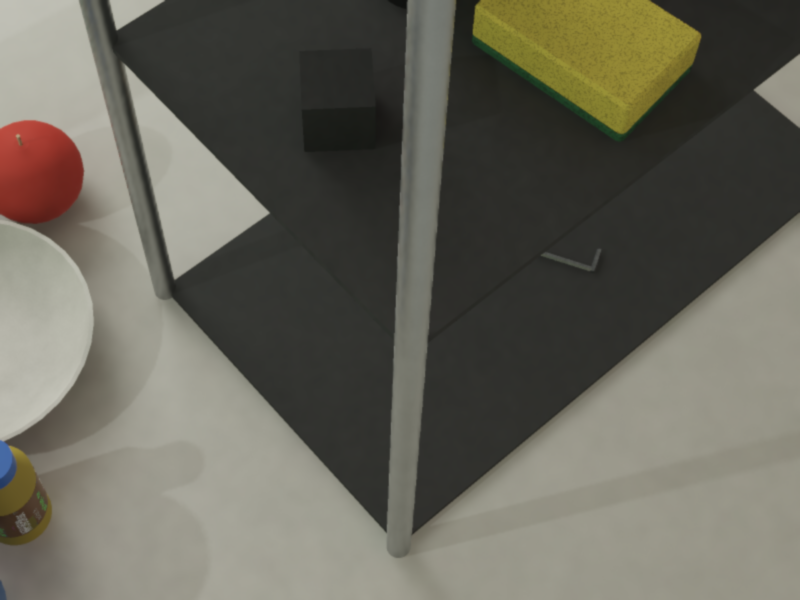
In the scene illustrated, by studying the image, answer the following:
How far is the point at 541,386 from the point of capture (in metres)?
0.998

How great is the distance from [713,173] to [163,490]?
0.469 metres

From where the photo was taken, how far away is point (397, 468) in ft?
2.657

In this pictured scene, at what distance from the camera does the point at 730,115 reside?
3.653 ft

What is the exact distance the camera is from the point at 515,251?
0.729m

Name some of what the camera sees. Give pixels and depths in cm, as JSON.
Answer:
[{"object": "hex key", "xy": [577, 264], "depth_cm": 104.2}]

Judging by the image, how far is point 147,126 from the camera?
110.3 cm

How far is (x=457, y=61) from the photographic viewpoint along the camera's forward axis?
2.579ft

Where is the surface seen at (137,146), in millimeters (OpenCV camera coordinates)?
(-158, -92, 869)

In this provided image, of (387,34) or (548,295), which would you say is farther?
(548,295)

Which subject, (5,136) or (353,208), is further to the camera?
(5,136)

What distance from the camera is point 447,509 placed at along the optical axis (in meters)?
0.958

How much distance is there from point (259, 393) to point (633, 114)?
36.8 centimetres

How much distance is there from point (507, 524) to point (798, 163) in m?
0.368

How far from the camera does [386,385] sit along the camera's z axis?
99.6cm

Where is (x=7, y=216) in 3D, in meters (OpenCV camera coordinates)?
(-0.279, -0.059, 1.027)

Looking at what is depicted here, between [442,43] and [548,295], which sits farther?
[548,295]

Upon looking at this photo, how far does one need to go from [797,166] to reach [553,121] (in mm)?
391
